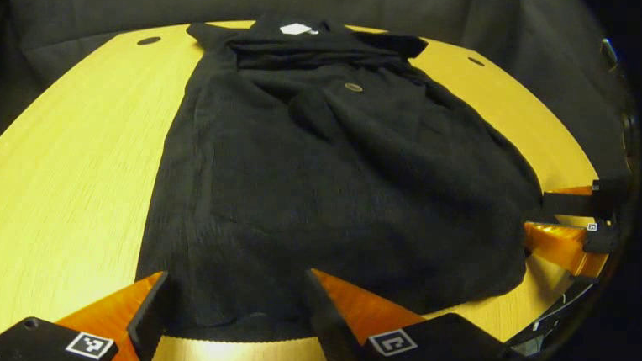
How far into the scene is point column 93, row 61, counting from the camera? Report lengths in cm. Around 30.7 cm.
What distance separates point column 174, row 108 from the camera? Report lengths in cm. Around 23.4 cm.
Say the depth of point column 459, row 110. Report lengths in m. Around 0.286 m.
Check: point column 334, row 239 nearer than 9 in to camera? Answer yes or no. Yes.
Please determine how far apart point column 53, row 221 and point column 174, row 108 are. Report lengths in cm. Around 17.6 cm.
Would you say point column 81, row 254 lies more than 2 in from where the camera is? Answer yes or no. Yes.
